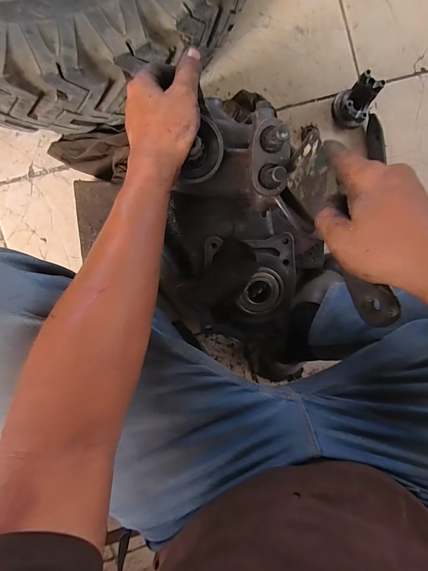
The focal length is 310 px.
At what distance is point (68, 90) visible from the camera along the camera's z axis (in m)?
0.457

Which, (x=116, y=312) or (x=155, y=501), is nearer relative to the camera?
(x=116, y=312)

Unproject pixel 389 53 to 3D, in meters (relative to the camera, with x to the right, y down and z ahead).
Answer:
(0.376, -0.497, 0.671)

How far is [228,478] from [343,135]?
2.244 feet

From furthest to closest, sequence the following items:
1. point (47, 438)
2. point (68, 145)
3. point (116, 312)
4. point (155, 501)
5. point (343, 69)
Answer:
1. point (343, 69)
2. point (68, 145)
3. point (155, 501)
4. point (116, 312)
5. point (47, 438)

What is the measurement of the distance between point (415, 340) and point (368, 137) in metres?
0.495

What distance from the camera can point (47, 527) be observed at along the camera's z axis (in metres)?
0.170

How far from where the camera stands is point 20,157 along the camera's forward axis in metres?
0.606

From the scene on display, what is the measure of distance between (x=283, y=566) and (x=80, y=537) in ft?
0.464

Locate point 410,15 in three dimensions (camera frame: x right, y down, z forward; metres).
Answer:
(0.424, -0.583, 0.678)

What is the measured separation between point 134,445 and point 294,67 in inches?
29.41

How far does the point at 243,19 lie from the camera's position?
2.090 ft

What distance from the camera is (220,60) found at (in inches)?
25.23

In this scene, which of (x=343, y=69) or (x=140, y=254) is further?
(x=343, y=69)

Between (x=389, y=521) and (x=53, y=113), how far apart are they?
64.9 cm

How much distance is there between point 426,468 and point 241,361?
0.370 metres

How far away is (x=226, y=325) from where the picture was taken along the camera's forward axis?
0.496 meters

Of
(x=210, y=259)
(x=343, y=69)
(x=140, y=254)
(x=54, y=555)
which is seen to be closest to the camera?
(x=54, y=555)

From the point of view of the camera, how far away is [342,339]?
1.662 feet

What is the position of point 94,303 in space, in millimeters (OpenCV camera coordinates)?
(-88, 13, 230)

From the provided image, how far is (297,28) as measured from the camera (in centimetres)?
65.8

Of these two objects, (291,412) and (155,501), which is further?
(291,412)

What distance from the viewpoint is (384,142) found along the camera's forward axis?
66.4cm
